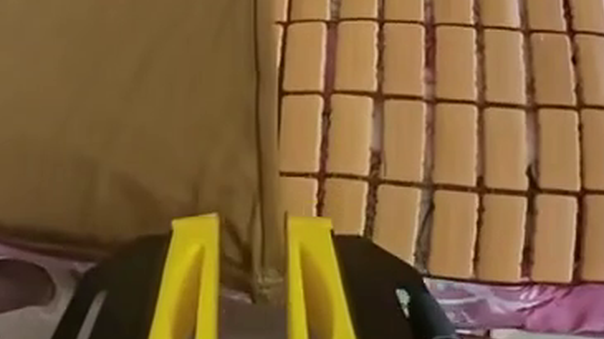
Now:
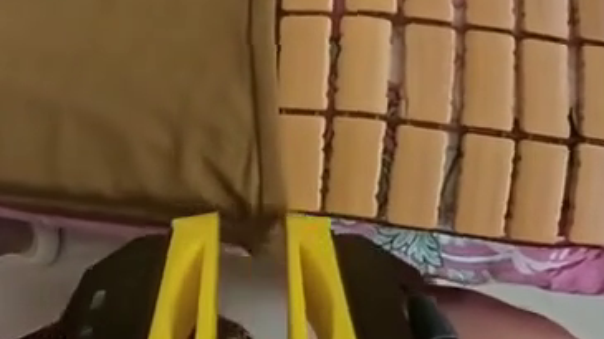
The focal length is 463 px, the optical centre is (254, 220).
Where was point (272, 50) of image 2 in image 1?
[274, 124]
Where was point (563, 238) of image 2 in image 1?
[526, 278]
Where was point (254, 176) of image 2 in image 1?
[257, 228]
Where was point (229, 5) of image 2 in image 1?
[239, 86]
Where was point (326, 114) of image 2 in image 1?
[318, 177]
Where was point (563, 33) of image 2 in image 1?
[521, 100]
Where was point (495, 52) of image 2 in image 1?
[461, 119]
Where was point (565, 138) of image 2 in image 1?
[524, 190]
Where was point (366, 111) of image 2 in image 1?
[352, 173]
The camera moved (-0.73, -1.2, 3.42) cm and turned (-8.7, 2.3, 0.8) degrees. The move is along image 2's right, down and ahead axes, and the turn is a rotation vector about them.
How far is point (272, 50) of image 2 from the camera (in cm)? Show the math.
In image 1: (274, 124)
Lens distortion: too large to triangulate
Depth by eye: about 17.9 cm
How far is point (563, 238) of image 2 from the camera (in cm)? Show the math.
In image 1: (526, 278)
Lens distortion: too large to triangulate
Depth by eye: about 16.1 cm
